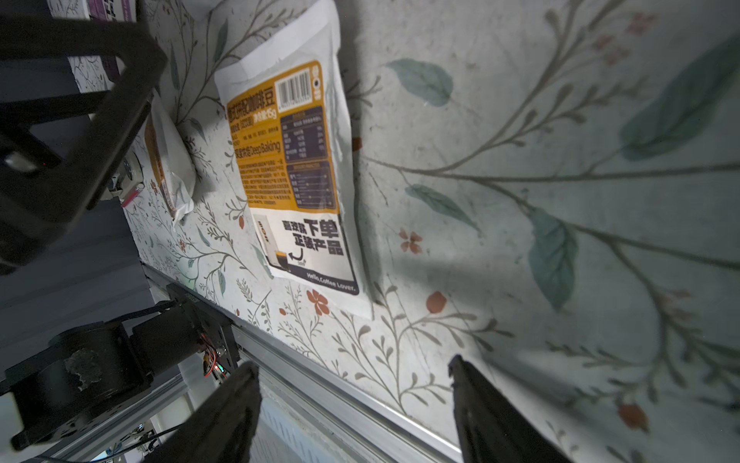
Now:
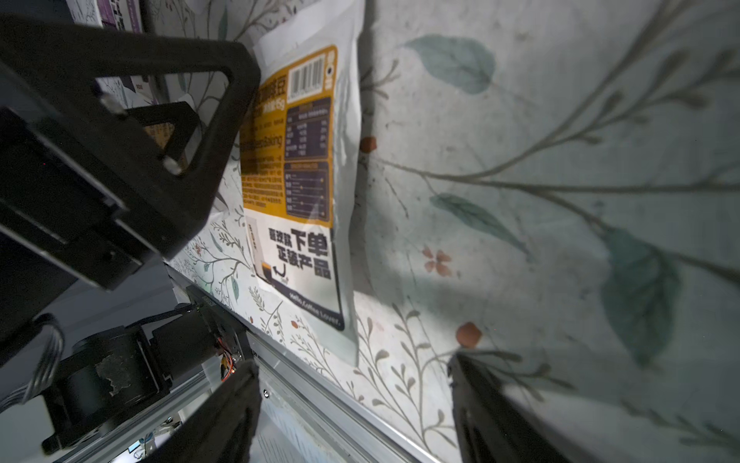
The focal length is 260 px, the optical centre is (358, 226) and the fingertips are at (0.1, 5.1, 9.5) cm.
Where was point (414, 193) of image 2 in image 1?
[392, 184]
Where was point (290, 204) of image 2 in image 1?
[299, 199]
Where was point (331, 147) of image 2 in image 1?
[329, 148]
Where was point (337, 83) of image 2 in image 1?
[326, 93]
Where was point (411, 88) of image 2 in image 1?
[390, 99]
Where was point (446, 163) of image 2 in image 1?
[418, 160]
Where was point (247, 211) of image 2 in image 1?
[255, 209]
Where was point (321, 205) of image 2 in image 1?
[328, 197]
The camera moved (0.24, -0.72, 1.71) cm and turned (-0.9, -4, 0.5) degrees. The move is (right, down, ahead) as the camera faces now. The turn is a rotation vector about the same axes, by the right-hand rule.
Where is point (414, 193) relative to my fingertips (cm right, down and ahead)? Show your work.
Same point in image 1: (392, 184)
Lens distortion: small, but non-square pixels can throw off triangulation
Depth ≈ 8.8 cm
Right of the camera = (x − centre x) × depth / focal length = (414 − 358) × 8.8 / 260 = 1.9 cm
Down from the camera = (y − centre y) × depth / focal length = (193 − 226) × 8.8 / 260 = -1.1 cm
Offset = (right, down, depth) − fingertips = (1.9, -1.1, 8.8) − (0.1, 5.1, 9.5) = (1.8, -6.2, -0.7) cm
Between the fingers? no
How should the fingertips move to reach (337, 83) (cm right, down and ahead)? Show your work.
Same point in image 1: (326, 93)
Lens distortion: small
Corrected for the turn = (326, 93) rotated by (0.9, 4, -0.5) degrees = (343, 89)
Disparity in x = 343 − 337 = 6 px, too small to triangulate
Depth ≈ 8.5 cm
Right of the camera ≈ -0.7 cm
Down from the camera ≈ -4.4 cm
Offset = (right, down, depth) − fingertips = (-0.7, -4.4, 8.5) − (0.1, 5.1, 9.5) = (-0.8, -9.5, -1.0) cm
Between the fingers? no
